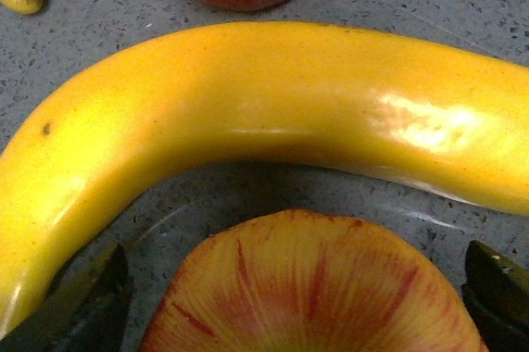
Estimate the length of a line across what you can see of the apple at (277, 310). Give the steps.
True size: about 5.3 cm
Endpoints: (158, 310), (466, 310)
Size in pixels = 466 - 158 = 308 px
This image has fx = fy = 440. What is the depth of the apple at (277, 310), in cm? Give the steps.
Depth = focal length * true size / size in pixels = 440 * 5.3 / 308 = 7.6 cm
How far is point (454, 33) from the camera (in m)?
0.15
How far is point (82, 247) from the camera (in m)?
0.13
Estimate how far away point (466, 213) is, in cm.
13.2
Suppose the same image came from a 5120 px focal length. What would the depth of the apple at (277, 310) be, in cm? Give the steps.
Depth = focal length * true size / size in pixels = 5120 * 5.3 / 308 = 88.1 cm
